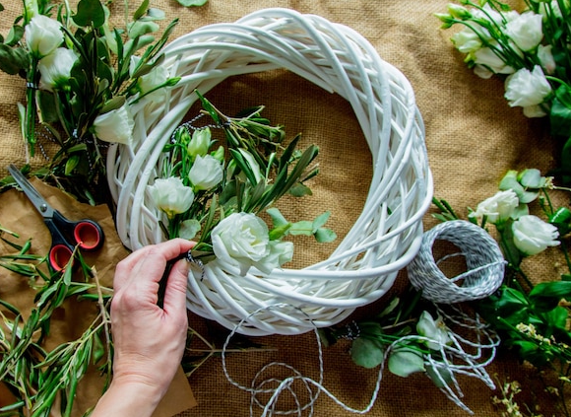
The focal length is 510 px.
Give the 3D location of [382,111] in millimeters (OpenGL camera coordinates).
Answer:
(149, 149, -790)

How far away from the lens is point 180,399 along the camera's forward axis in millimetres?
783

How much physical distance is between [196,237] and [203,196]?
0.12 metres

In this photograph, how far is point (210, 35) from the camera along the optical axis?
0.79 meters

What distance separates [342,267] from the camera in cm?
79

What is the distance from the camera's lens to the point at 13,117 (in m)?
0.82

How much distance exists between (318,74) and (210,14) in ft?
0.77

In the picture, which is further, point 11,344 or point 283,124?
point 283,124

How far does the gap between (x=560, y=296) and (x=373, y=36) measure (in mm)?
547

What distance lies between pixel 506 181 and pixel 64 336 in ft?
2.50

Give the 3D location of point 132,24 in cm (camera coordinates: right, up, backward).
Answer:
(-22, 26, -73)

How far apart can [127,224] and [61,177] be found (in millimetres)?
129

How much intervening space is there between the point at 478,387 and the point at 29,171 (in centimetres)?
80

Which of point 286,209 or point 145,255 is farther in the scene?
point 286,209

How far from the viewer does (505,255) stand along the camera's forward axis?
2.85 feet

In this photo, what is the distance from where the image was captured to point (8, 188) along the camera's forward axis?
2.49ft

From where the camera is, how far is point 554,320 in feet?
2.71

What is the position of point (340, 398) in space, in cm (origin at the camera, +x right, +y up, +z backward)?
(9, -31, -84)

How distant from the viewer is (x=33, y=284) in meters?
0.70

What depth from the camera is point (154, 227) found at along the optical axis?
0.74 m

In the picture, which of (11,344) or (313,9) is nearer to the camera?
(11,344)
